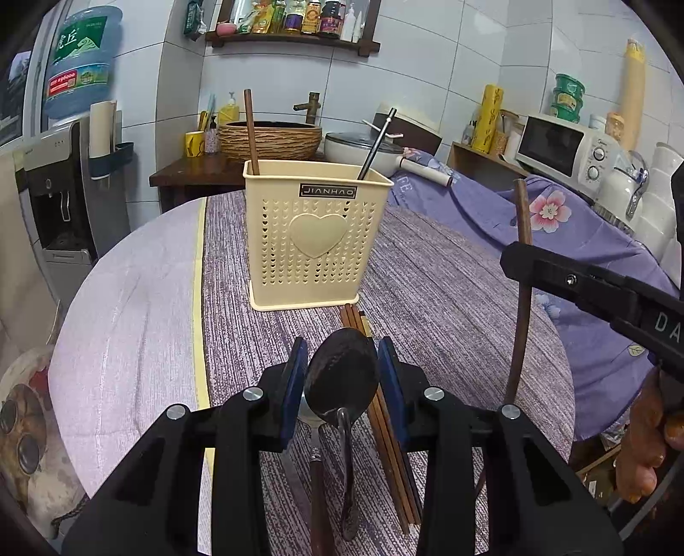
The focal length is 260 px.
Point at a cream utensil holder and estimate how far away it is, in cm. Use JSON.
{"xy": [312, 219], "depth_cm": 23.9}
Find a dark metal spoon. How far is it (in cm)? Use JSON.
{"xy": [340, 385], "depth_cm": 11.1}
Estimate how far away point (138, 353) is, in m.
0.202
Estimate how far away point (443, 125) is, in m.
1.125
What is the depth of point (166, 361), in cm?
20.7
